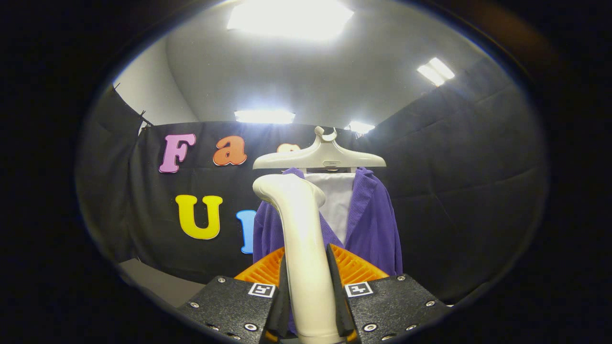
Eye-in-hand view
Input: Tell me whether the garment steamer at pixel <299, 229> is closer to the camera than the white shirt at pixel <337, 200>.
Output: Yes.
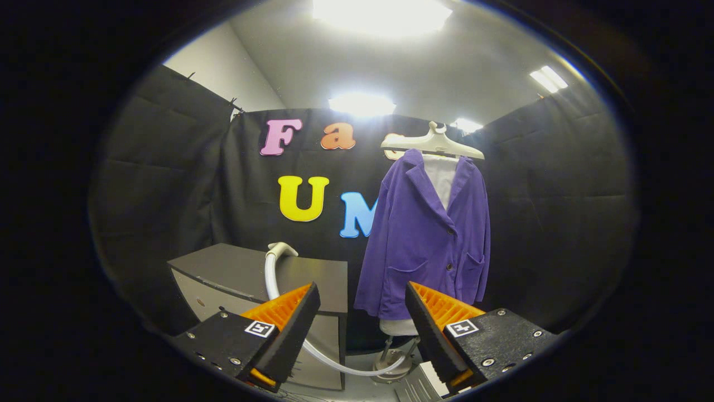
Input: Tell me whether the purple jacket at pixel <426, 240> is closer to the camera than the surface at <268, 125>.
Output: Yes.
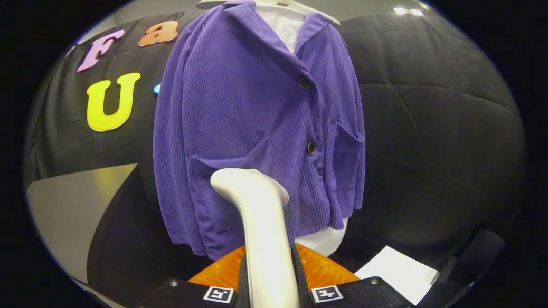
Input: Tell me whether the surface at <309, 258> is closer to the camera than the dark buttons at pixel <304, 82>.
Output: Yes.
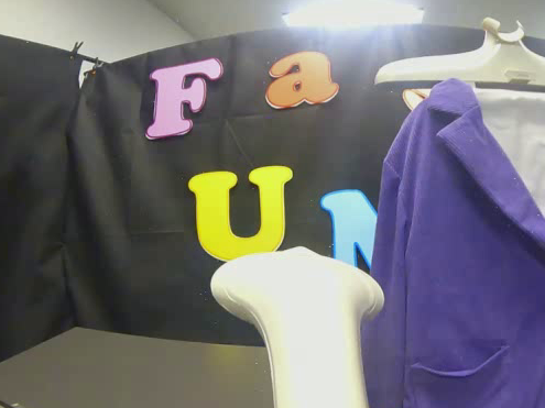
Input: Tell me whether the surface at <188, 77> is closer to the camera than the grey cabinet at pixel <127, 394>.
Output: No.
